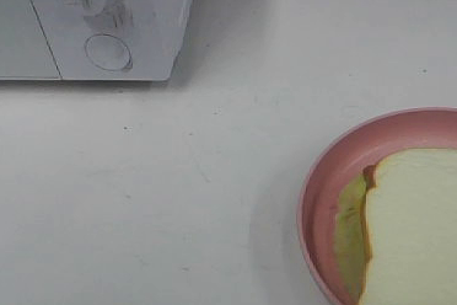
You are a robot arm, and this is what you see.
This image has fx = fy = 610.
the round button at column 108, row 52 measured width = 1.4 in
